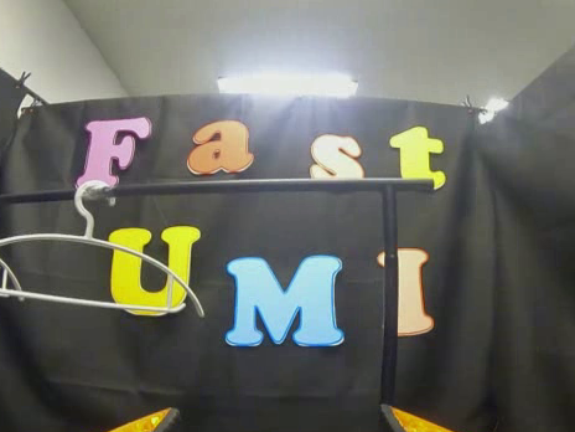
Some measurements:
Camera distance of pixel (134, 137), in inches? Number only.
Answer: 54.0
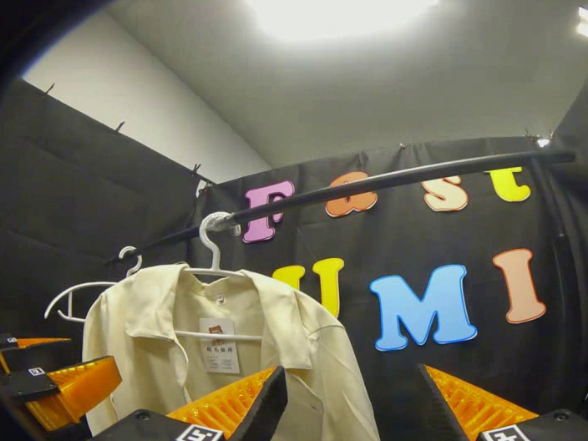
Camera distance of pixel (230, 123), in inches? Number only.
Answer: 105.1
